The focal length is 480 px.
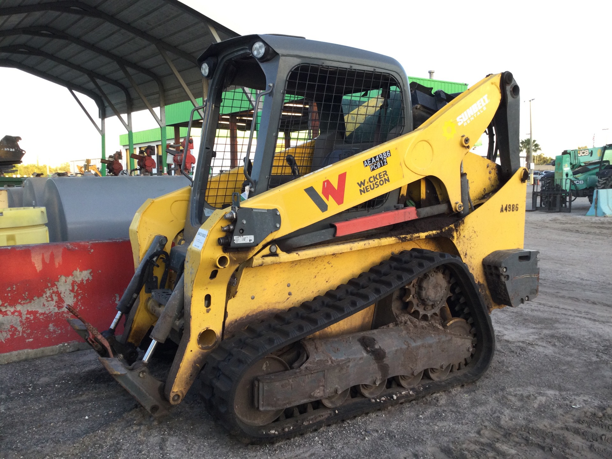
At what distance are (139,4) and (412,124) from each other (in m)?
7.90

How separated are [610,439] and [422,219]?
1.83 metres

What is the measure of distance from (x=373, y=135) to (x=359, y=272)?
41.3 inches

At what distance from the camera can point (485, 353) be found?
3.79 m

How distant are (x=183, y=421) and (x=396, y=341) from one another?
1.51 m

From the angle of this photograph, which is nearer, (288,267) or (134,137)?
(288,267)

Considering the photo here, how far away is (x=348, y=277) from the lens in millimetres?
3449

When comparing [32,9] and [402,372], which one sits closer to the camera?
[402,372]

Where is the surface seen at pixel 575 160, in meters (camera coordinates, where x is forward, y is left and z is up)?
(20.36, -11.48, 2.94)

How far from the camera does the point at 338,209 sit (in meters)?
3.17

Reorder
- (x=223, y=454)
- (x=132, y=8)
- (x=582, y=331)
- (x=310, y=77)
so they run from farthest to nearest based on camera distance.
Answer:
(x=132, y=8), (x=582, y=331), (x=310, y=77), (x=223, y=454)

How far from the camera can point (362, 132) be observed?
365cm

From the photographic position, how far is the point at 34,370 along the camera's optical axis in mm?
4020

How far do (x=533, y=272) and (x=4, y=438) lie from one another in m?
4.08

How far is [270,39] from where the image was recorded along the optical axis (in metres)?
3.04

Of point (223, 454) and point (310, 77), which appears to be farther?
point (310, 77)

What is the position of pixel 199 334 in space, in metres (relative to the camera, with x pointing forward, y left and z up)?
(2.86, 0.64, -0.63)

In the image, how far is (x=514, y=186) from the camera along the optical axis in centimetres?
414

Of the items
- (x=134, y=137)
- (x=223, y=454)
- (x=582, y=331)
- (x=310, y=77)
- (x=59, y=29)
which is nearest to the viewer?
(x=223, y=454)

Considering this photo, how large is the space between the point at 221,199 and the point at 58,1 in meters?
8.80

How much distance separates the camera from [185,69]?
475 inches

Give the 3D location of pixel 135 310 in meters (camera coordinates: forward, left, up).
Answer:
(3.84, 1.37, -0.65)

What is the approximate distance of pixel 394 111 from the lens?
364cm
